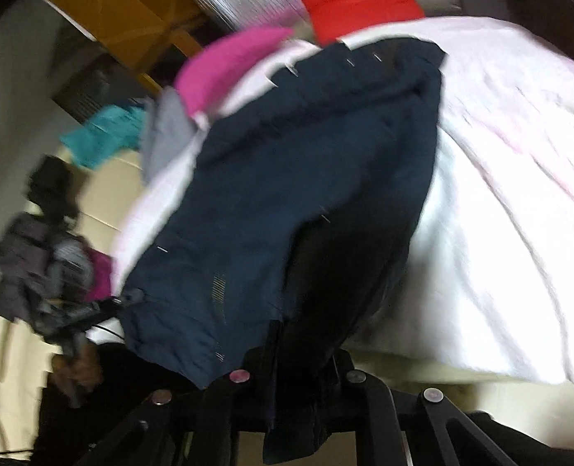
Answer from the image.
Question: What's the depth to the spot at column 379, row 441, in centimetres? A rough figure will do. Write numbers in words.
Answer: four centimetres

Question: which of the spot at column 443, row 322 and the spot at column 232, row 389 does the camera see from farther away
Answer: the spot at column 443, row 322

Question: Let me know the depth of the spot at column 248, row 419. Answer in centimetres. A rough figure will do. Write numbers in words.
Answer: six centimetres

Question: From the camera's point of view, which is nearer: the spot at column 120, row 263 or the spot at column 498, row 335?
Answer: the spot at column 498, row 335

Question: Give me the range from the camera to the spot at column 445, row 115. Answer in centimetres. A rough figure will do. Write numbers in words.
Answer: twenty-two centimetres

